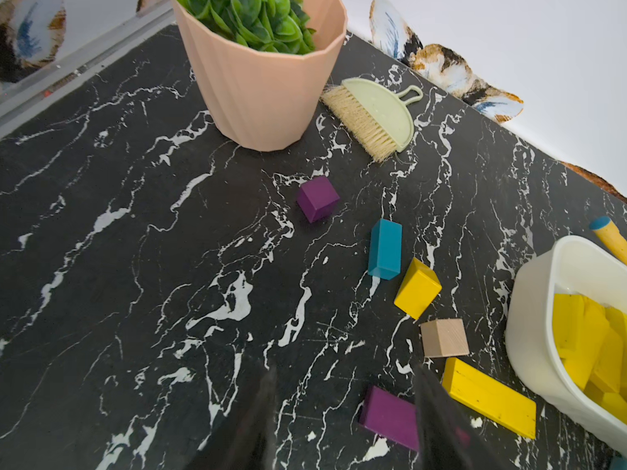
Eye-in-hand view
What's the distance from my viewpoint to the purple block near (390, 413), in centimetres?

22.3

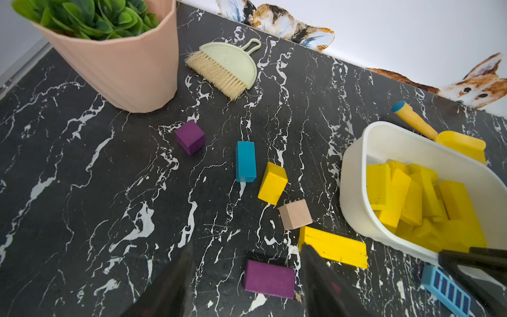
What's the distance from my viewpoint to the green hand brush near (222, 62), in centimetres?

33.2

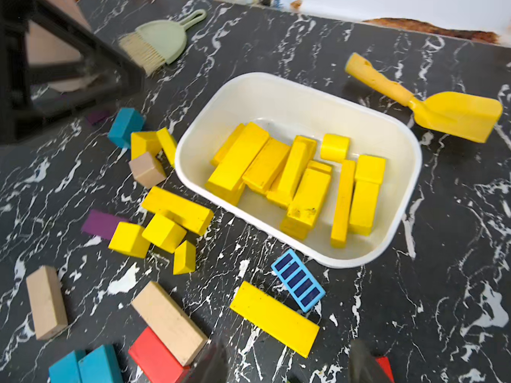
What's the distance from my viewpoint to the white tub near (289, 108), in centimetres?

33.4

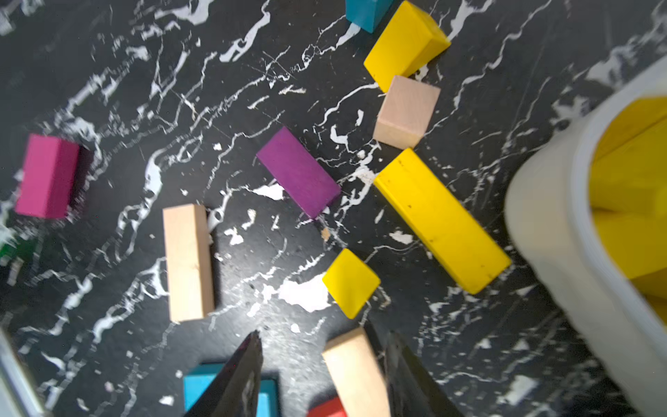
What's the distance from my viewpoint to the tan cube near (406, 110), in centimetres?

13.7

